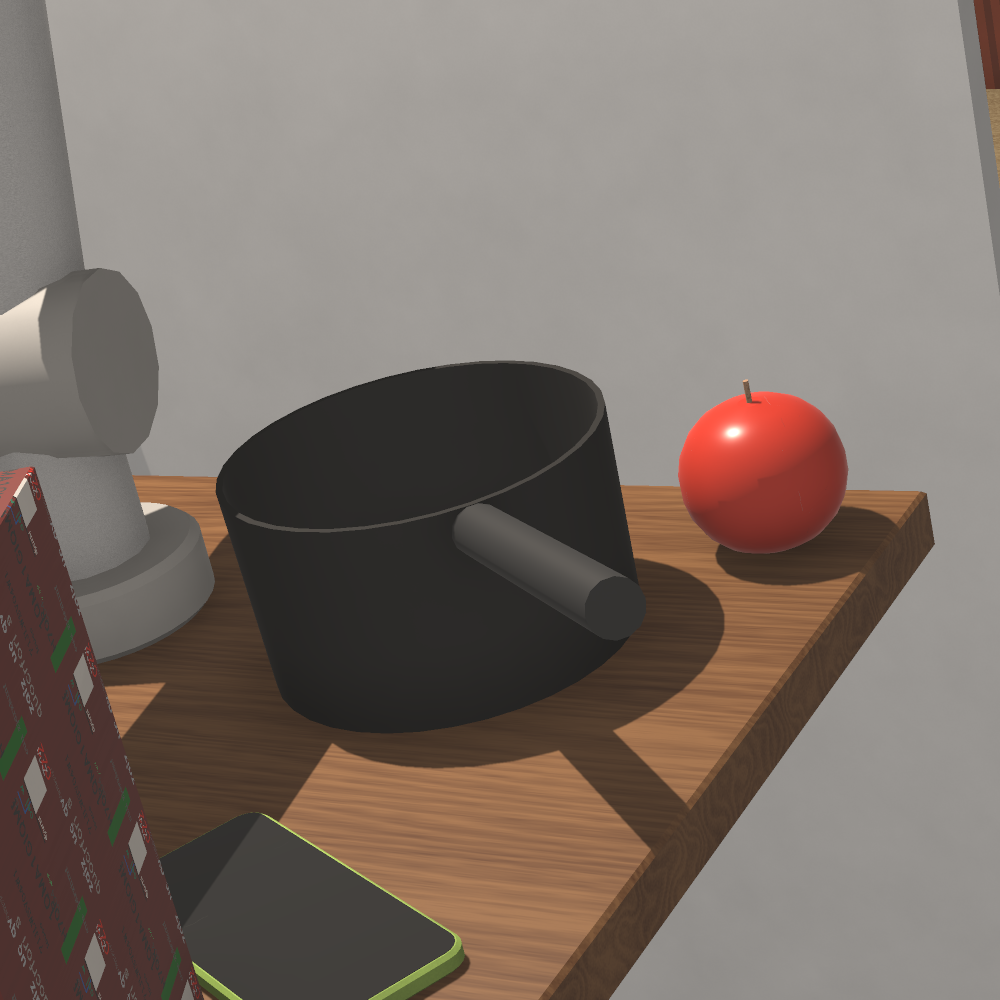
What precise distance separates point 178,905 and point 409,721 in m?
0.141

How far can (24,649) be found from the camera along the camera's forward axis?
2.449ft

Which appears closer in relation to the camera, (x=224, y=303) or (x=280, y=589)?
(x=280, y=589)

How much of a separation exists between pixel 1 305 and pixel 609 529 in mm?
295

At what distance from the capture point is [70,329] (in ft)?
3.584

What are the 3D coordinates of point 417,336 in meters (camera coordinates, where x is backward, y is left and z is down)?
(-1.352, 0.045, -0.089)

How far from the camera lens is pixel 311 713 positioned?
1.047 meters

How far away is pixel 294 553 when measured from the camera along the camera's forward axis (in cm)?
100.0

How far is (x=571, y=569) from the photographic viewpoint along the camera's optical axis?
849mm

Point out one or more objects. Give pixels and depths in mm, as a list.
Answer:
- pot [426, 579]: 989 mm

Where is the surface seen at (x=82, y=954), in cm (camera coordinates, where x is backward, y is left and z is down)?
(-75.2, 12.7, 13.8)

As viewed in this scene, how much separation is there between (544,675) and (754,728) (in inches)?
3.79

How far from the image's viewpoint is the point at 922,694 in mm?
1302

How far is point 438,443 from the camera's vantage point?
114.4cm

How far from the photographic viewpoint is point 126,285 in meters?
1.146

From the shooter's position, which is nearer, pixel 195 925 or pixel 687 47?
pixel 195 925

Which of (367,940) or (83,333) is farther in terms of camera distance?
(83,333)
